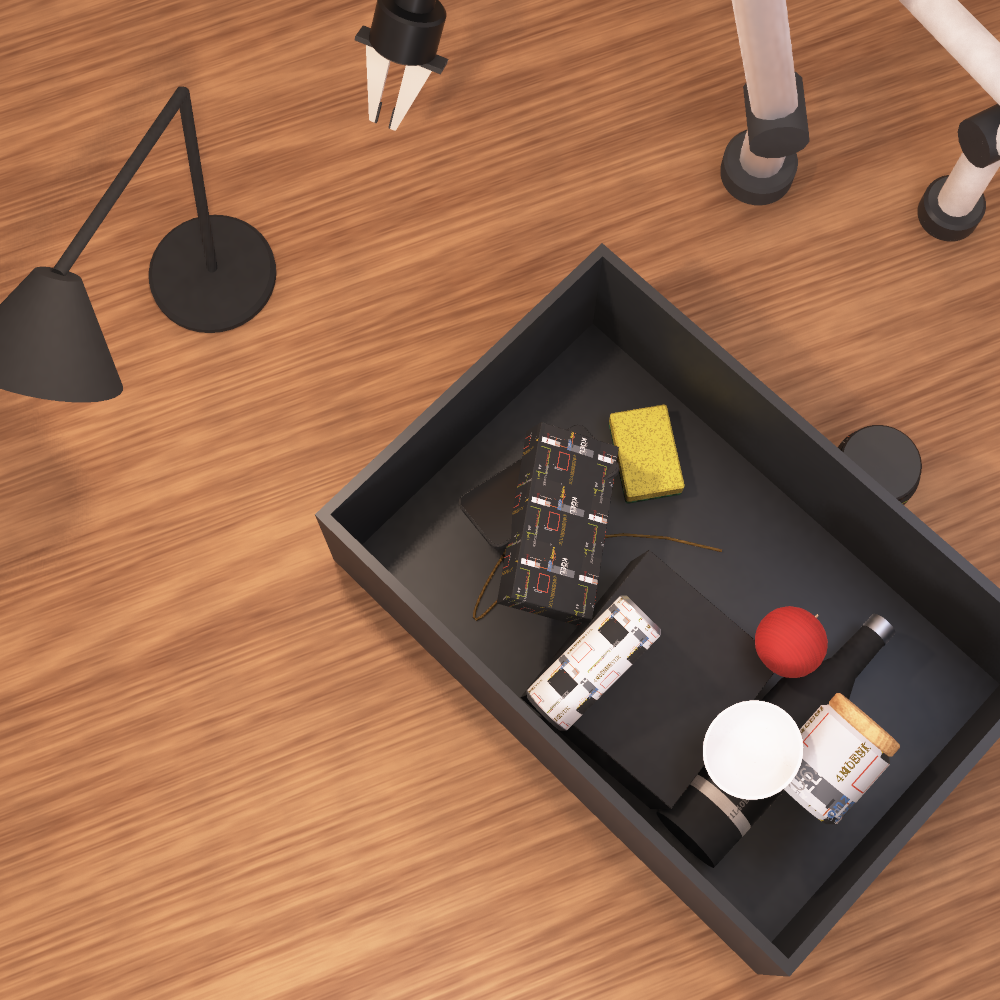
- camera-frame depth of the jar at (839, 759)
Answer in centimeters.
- The jar at (839, 759) sits 137 cm from the camera.
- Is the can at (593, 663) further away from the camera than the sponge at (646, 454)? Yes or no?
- no
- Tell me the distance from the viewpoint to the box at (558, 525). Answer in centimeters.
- The box at (558, 525) lies at roughly 146 cm from the camera.
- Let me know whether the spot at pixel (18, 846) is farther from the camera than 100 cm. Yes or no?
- yes
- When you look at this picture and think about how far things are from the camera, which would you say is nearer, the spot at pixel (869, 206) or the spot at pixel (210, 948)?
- In the depth comparison of the spot at pixel (869, 206) and the spot at pixel (210, 948), the closer one is the spot at pixel (210, 948).
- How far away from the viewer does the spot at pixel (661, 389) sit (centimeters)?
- The distance between the lens and the spot at pixel (661, 389) is 164 cm.
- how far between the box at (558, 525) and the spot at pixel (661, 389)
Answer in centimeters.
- The straight-line distance between the box at (558, 525) and the spot at pixel (661, 389) is 26 cm.
